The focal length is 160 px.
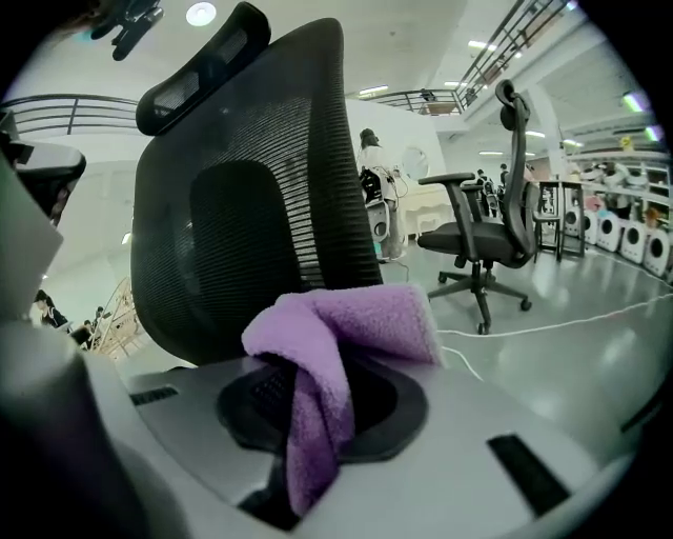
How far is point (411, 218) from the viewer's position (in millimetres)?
2079

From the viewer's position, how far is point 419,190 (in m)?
1.961

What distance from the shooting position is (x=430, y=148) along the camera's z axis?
1.929 metres

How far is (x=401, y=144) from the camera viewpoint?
198.9 cm

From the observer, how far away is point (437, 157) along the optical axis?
1.942 metres

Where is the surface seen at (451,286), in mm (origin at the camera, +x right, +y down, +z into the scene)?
(688, 105, 766)

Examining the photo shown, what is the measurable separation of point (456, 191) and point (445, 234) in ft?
0.700

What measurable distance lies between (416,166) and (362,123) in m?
1.095

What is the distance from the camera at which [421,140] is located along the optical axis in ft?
6.298

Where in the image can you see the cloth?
[341, 331]

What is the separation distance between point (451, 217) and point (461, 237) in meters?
1.953

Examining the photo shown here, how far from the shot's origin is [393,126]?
1914 mm

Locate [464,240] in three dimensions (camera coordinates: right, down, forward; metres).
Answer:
(0.540, -0.112, 0.521)

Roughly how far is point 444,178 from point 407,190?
6.478ft

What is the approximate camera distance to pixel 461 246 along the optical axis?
0.559 metres
